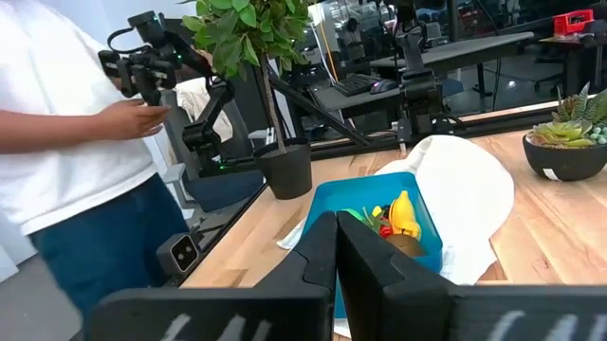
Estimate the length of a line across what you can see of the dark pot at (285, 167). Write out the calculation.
Physical size ≈ 9.4 cm
Edges: (265, 176), (310, 163)
Size in pixels = √((310 - 265)² + (176 - 163)²) = 47 px
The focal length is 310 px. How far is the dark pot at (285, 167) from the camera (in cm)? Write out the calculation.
Depth = focal length · physical size / size in pixels = 310 · 9.4 / 47 = 62.0 cm
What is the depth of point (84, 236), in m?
0.615
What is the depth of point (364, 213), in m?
0.424
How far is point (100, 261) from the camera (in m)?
0.633
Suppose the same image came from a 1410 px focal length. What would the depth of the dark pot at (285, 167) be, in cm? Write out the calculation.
Depth = focal length · physical size / size in pixels = 1410 · 9.4 / 47 = 282.0 cm
